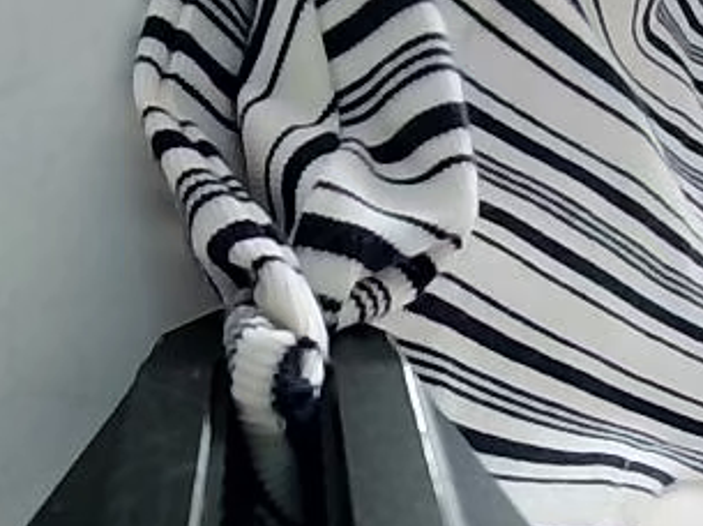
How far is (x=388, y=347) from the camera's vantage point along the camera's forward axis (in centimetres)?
7.9

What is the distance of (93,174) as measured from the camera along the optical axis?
0.10 metres

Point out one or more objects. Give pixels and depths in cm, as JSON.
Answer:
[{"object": "T-shirt", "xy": [570, 153], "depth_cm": 14.2}]

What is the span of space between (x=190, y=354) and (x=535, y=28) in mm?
95

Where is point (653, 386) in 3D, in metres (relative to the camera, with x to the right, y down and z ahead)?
(0.061, 0.025, 0.149)

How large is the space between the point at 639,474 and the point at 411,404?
0.09m

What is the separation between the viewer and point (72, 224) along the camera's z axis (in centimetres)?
9.3

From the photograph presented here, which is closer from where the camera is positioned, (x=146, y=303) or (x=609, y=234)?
(x=146, y=303)

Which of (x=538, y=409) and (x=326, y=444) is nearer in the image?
(x=326, y=444)

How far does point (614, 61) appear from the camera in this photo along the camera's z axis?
149mm

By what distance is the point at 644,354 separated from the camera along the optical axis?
0.15m

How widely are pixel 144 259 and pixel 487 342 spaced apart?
60mm

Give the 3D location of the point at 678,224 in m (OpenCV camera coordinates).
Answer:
(0.070, -0.008, 0.159)

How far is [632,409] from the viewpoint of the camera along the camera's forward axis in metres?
0.14

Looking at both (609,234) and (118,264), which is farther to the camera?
(609,234)

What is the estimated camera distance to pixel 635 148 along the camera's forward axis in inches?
5.96

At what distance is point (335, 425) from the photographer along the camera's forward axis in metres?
0.07

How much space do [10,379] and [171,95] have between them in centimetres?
4.6
